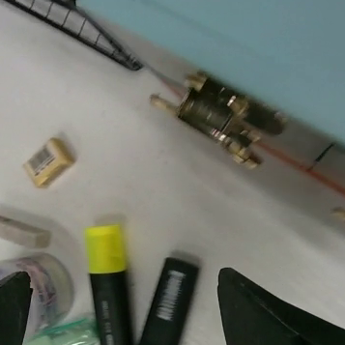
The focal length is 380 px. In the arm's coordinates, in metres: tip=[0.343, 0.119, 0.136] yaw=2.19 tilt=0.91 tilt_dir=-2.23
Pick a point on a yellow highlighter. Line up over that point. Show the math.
Yellow highlighter: pixel (107, 314)
Spot straight below the gripper: (190, 254)
Error right in the picture ≈ -0.055 m
Error up in the picture ≈ -0.042 m
Picture right, in the arm's axes = (cos(yaw), sin(yaw)) = (cos(2.19), sin(2.19)) = (-0.580, 0.814)
Picture up, in the arm's axes = (-sin(yaw), cos(yaw)) = (-0.814, -0.580)
Move = error right × picture right + error up × picture up = -0.055 × (-0.580, 0.814) + (-0.042) × (-0.814, -0.580) = (0.066, -0.020) m
Target = tip + move = (0.343, 0.119) + (0.066, -0.020) = (0.409, 0.099) m
Length of the move = √(0.066² + (-0.020)²) = 0.069 m
Lined up already (within 0.02 m)? 0.069 ≥ 0.02, so no
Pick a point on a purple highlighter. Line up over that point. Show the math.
Purple highlighter: pixel (160, 327)
Spot straight below the gripper: (190, 254)
Error right in the picture ≈ -0.018 m
Error up in the picture ≈ -0.048 m
Picture right, in the arm's axes = (cos(yaw), sin(yaw)) = (cos(2.19), sin(2.19)) = (-0.580, 0.814)
Picture up, in the arm's axes = (-sin(yaw), cos(yaw)) = (-0.814, -0.580)
Move = error right × picture right + error up × picture up = -0.018 × (-0.580, 0.814) + (-0.048) × (-0.814, -0.580) = (0.050, 0.013) m
Target = tip + move = (0.343, 0.119) + (0.050, 0.013) = (0.393, 0.132) m
Length of the move = √(0.050² + 0.013²) = 0.052 m
Lined up already (within 0.02 m)? 0.052 ≥ 0.02, so no
